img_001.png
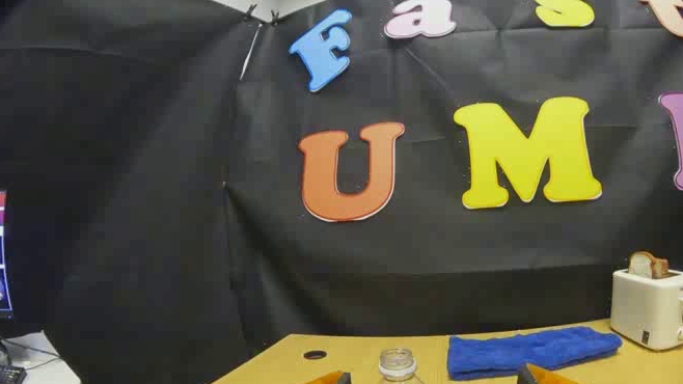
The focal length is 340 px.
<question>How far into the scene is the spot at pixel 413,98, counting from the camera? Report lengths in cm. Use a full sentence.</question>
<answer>In this image, the depth of the spot at pixel 413,98 is roughly 80.6 centimeters.</answer>
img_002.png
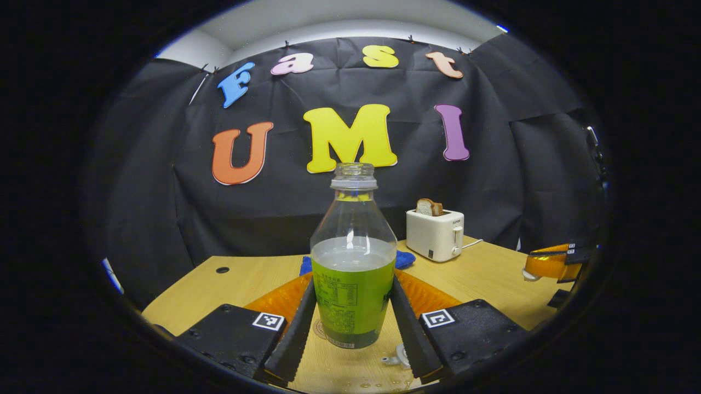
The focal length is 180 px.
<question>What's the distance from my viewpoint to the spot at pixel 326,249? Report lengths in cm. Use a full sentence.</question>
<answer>The spot at pixel 326,249 is at a depth of 10.1 centimeters.</answer>
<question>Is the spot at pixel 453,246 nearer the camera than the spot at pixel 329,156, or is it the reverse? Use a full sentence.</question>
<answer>Comparing how far the spot at pixel 453,246 and the spot at pixel 329,156 are from the camera, the nearer is the spot at pixel 453,246.</answer>
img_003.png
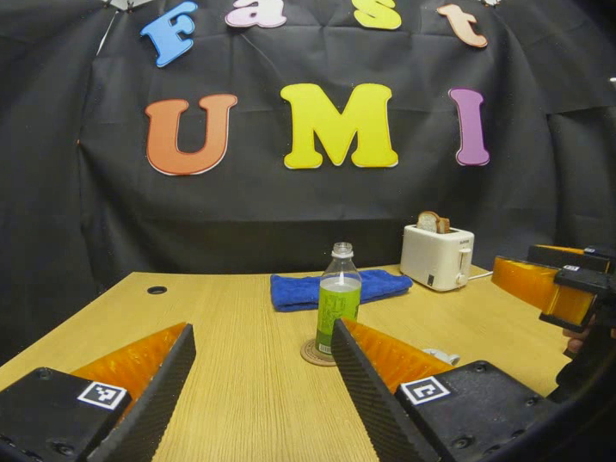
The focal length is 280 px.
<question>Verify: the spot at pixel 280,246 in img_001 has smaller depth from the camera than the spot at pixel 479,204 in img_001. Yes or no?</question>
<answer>no</answer>
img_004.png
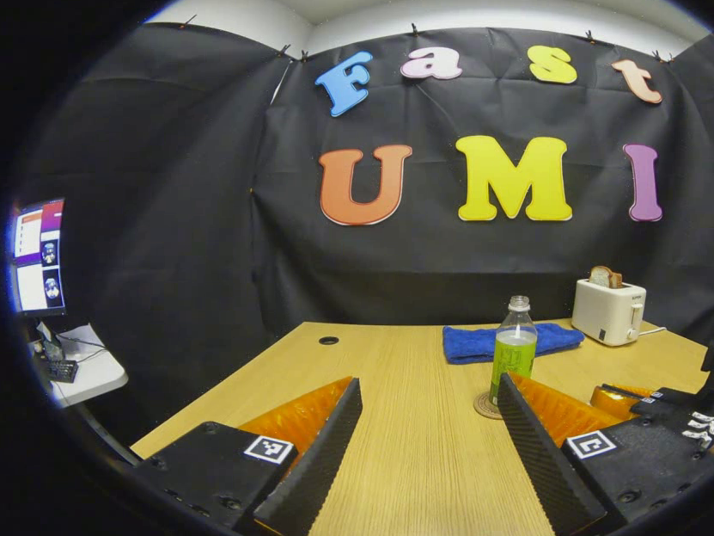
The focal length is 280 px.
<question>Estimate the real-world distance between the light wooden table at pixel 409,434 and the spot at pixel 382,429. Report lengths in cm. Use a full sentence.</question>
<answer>Measured in 3D, the distance from the light wooden table at pixel 409,434 to the spot at pixel 382,429 is 3.8 centimeters.</answer>
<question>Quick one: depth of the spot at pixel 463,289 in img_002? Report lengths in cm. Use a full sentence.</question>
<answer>Relative to the camera, the spot at pixel 463,289 in img_002 sits at a depth of 28.0 centimeters.</answer>
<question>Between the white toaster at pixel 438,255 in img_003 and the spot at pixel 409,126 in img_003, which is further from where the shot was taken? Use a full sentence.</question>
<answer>Given the spot at pixel 409,126 in img_003 and the white toaster at pixel 438,255 in img_003, the farther one from the lens is the spot at pixel 409,126 in img_003.</answer>
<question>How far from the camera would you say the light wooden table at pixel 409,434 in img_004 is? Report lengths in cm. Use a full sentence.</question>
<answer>The image puts the light wooden table at pixel 409,434 in img_004 at a depth of 29.4 centimeters.</answer>
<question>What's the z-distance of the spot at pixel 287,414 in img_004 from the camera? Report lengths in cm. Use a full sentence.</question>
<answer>The camera is separated from the spot at pixel 287,414 in img_004 by 10.9 centimeters.</answer>
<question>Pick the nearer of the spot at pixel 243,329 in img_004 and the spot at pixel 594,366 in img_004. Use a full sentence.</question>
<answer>Between the spot at pixel 243,329 in img_004 and the spot at pixel 594,366 in img_004, the one more in the foreground is the spot at pixel 594,366 in img_004.</answer>
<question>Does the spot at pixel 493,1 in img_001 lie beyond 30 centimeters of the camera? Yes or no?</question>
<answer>yes</answer>
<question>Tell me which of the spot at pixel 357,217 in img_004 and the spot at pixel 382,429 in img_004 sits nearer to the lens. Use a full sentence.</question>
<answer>In the comparison between the spot at pixel 357,217 in img_004 and the spot at pixel 382,429 in img_004, the closer to the camera is the spot at pixel 382,429 in img_004.</answer>
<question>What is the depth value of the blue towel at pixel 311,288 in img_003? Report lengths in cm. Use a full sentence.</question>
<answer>The estimated depth of the blue towel at pixel 311,288 in img_003 from the camera is 60.4 centimeters.</answer>
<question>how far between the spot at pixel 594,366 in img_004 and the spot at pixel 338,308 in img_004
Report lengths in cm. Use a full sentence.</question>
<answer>The actual distance between the spot at pixel 594,366 in img_004 and the spot at pixel 338,308 in img_004 is close to 69.3 centimeters.</answer>
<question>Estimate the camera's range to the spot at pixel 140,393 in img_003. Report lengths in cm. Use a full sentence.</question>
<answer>The camera's distance to the spot at pixel 140,393 in img_003 comes out to 7.2 centimeters.</answer>
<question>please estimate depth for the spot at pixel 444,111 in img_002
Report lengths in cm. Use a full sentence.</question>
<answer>The spot at pixel 444,111 in img_002 is at a depth of 59.1 centimeters.</answer>
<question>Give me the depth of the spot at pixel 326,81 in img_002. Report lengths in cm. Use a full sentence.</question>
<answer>From where the picture was taken, the spot at pixel 326,81 in img_002 is about 56.2 centimeters away.</answer>
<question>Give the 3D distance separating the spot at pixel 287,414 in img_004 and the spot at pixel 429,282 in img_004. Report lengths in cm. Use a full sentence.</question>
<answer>The spot at pixel 287,414 in img_004 and the spot at pixel 429,282 in img_004 sit about 64.0 centimeters from each other.</answer>
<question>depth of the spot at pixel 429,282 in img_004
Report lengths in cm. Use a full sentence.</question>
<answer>The camera is separated from the spot at pixel 429,282 in img_004 by 70.5 centimeters.</answer>
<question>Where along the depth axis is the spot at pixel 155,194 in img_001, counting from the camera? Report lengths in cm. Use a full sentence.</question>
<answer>The camera sees the spot at pixel 155,194 in img_001 at a depth of 76.3 centimeters.</answer>
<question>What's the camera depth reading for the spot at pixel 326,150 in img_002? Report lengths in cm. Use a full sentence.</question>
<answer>As far as I can tell, the spot at pixel 326,150 in img_002 is 57.0 centimeters from the camera.</answer>
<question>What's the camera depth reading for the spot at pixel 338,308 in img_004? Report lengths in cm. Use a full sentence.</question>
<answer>Measured from the camera, the spot at pixel 338,308 in img_004 is 81.1 centimeters away.</answer>
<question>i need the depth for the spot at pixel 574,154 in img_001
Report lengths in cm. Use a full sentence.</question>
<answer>In camera coordinates, the spot at pixel 574,154 in img_001 has a depth of 59.9 centimeters.</answer>
